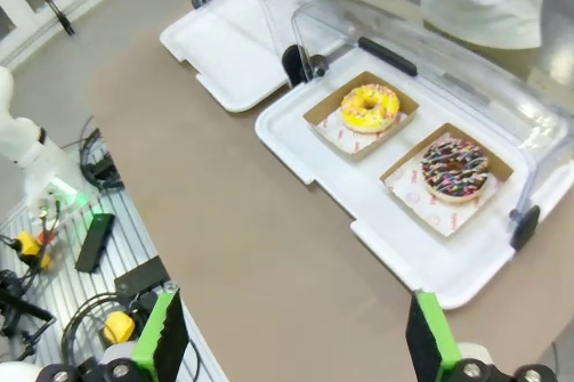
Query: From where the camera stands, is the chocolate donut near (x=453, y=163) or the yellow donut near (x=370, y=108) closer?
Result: the chocolate donut
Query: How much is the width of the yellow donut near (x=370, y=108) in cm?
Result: around 9.1 centimeters
